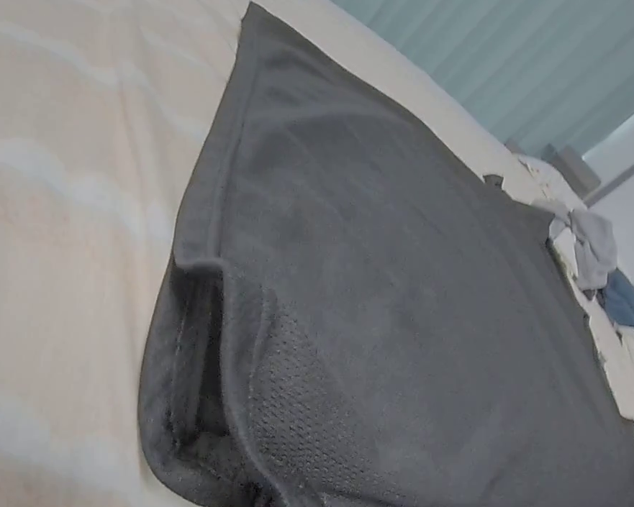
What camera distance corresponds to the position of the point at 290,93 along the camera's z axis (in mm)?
241

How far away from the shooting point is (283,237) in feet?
0.50

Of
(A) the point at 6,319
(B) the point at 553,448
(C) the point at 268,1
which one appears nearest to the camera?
(A) the point at 6,319

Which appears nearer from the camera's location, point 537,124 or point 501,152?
point 501,152

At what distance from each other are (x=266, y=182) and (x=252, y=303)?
0.08 metres

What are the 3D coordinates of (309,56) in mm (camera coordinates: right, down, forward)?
(-2, -168, 308)

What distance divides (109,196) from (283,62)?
207 mm

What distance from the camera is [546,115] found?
1.75 meters

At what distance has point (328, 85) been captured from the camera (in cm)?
29.6

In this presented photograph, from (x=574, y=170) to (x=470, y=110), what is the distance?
600 mm

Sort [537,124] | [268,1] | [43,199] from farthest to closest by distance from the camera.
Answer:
1. [537,124]
2. [268,1]
3. [43,199]

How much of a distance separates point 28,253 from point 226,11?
0.34 meters

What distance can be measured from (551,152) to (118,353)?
233.7 cm

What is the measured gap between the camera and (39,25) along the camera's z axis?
0.485 ft

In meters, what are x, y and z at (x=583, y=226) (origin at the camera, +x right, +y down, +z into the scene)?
(0.562, -0.075, 0.718)

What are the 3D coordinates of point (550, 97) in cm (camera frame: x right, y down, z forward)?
(114.2, -78.8, 167.1)

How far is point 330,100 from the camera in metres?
0.27

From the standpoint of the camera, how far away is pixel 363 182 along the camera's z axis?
0.23m

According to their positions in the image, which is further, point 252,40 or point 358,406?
point 252,40

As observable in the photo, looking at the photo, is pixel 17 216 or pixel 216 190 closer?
pixel 17 216

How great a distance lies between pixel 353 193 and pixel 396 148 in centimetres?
10.7

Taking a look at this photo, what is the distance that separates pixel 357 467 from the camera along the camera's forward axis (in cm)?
10.9

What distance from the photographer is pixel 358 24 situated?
1.02m
